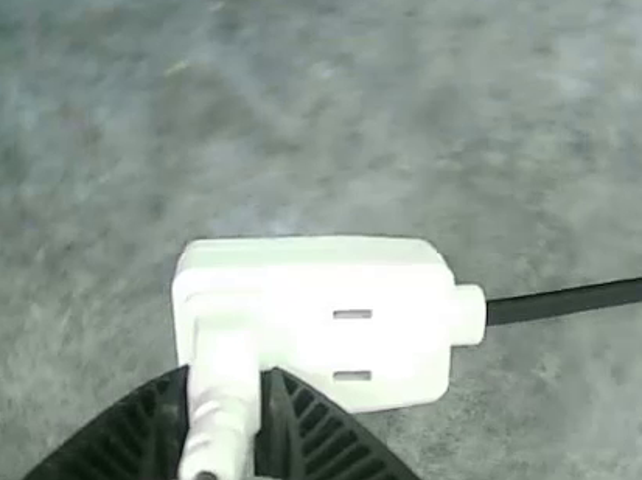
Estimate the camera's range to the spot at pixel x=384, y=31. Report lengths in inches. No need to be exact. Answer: 5
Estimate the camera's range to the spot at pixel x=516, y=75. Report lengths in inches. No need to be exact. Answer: 5
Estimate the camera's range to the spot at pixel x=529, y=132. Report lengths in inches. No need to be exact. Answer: 5
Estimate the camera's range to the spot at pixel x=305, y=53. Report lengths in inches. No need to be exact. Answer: 5
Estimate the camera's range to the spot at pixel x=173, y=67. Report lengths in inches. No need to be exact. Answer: 5
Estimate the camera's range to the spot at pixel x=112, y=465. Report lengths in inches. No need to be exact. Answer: 4
